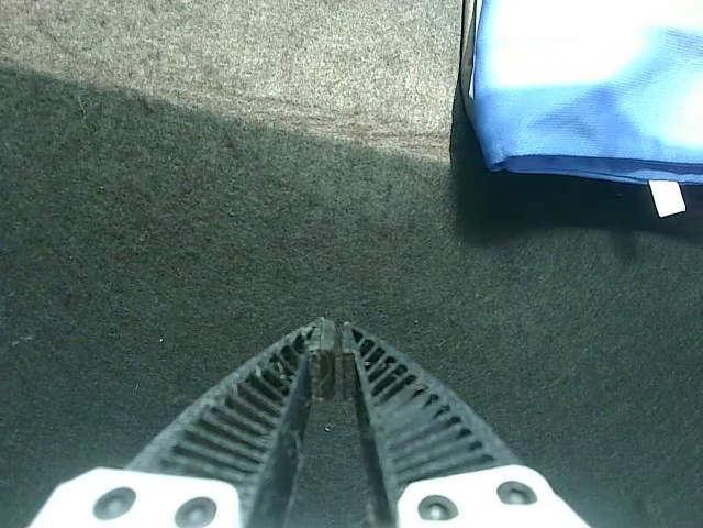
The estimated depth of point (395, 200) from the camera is 26.7 cm.
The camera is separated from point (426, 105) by 27.9 cm.
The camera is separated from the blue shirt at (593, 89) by 22.4 cm.
